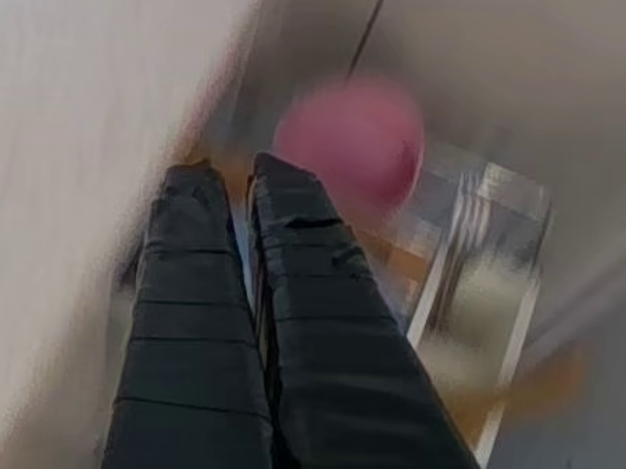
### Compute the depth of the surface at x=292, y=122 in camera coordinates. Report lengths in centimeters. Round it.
74

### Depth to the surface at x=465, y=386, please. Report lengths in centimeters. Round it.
69

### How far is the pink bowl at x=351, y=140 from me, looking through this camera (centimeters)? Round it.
73

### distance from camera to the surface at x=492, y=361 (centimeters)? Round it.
70

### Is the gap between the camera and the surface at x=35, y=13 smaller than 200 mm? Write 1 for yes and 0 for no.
0

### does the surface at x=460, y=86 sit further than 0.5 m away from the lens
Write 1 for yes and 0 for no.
1

